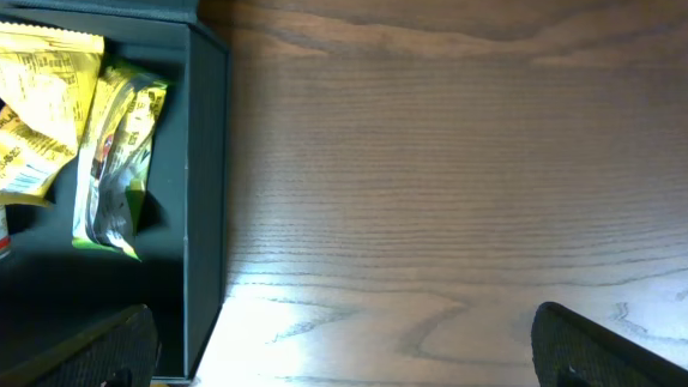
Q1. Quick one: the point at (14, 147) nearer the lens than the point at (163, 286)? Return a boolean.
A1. True

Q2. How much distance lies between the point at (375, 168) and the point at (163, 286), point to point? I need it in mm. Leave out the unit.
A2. 170

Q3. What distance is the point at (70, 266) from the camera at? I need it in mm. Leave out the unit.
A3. 260

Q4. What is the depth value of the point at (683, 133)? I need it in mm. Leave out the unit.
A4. 287

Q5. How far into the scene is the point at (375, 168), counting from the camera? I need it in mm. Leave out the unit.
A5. 270

